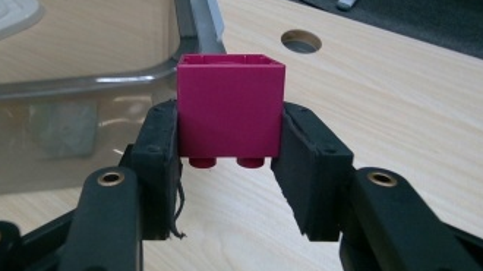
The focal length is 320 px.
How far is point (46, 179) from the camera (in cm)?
24.2
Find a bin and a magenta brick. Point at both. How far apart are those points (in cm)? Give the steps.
Bin: at (37, 68), depth ≈ 32.6 cm
Magenta brick: at (229, 110), depth ≈ 9.2 cm
Difference across the image ≈ 18.0 cm
Depth difference = 32.6 - 9.2 = 23.4 cm
Straight-line distance = √(difference across the image² + depth difference²) = √(18.0² + 23.4²) = 29.5 cm
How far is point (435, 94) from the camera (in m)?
0.34
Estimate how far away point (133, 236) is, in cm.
5.3
